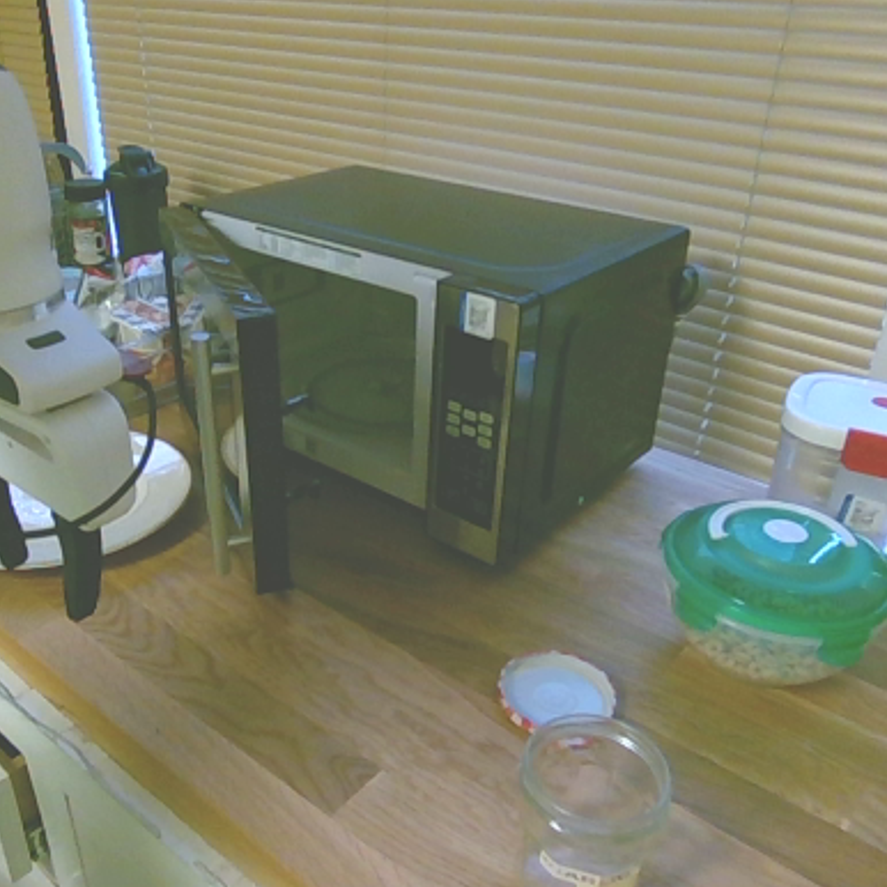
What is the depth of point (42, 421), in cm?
50.3
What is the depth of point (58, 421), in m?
0.505
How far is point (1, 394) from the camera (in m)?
0.506
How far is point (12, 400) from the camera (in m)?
0.500
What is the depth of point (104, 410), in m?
0.522
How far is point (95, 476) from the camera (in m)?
0.521
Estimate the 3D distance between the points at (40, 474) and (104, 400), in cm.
6.4
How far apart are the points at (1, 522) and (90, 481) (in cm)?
16.5
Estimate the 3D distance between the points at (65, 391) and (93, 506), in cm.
6.8
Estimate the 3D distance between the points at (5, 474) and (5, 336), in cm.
10.5
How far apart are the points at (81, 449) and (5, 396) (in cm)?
4.9
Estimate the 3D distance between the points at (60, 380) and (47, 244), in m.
0.085
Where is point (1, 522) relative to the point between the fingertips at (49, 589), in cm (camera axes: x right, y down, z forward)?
-3.3, -4.7, -0.2
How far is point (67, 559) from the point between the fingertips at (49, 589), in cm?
8.0
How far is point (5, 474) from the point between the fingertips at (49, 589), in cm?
10.7
